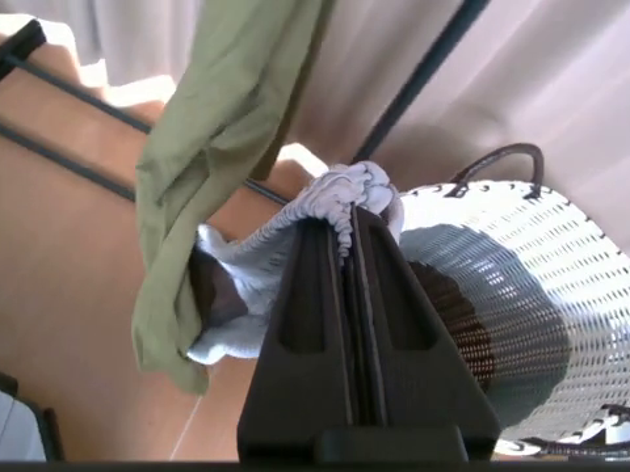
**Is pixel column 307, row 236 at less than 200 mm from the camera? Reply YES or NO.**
YES

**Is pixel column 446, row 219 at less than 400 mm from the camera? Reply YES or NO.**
NO

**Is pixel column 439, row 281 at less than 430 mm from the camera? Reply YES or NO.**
NO

